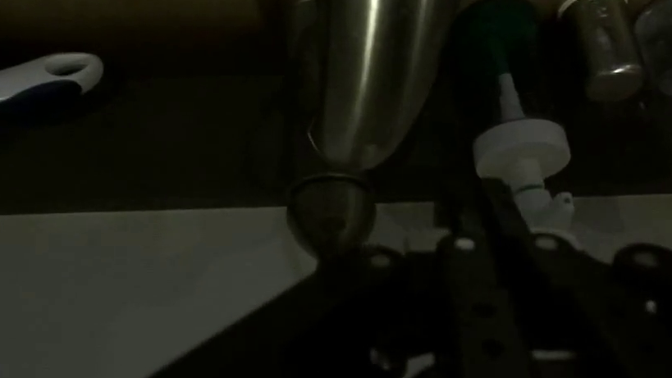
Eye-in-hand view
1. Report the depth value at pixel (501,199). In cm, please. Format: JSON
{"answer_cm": 15.1}
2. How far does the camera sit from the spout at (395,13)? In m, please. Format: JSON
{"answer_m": 0.154}
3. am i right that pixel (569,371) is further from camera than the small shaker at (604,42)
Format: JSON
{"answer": false}
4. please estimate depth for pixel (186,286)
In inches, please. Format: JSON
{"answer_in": 16.7}
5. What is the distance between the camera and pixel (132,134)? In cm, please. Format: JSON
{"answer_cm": 45.1}
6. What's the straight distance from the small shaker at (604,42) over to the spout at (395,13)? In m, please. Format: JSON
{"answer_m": 0.275}
